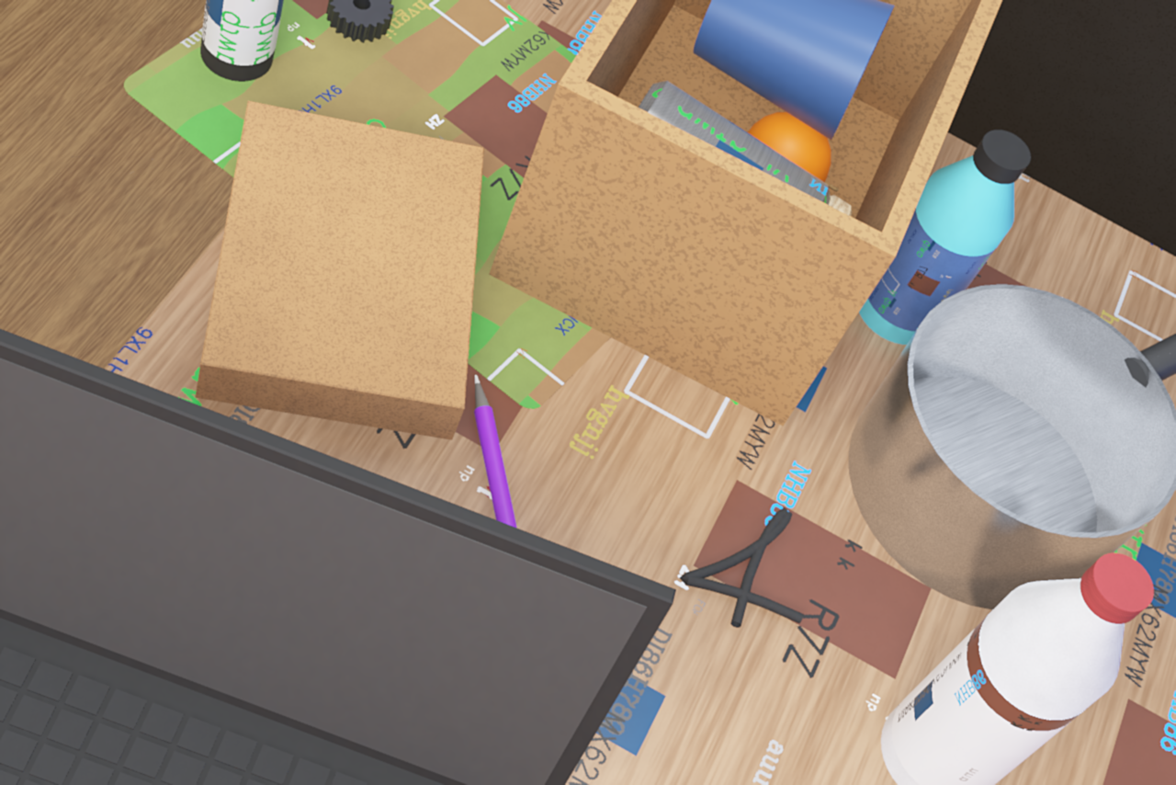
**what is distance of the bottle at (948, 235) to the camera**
105.7 centimetres.

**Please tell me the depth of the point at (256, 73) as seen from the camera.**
111.5 centimetres.

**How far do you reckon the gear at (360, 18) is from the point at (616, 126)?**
27.3 centimetres.

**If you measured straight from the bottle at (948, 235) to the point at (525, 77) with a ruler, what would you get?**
30.6 centimetres.

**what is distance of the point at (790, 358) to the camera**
103.2 centimetres.

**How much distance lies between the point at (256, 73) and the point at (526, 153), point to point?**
17.6 centimetres.

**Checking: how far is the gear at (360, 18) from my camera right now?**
115.1 centimetres.

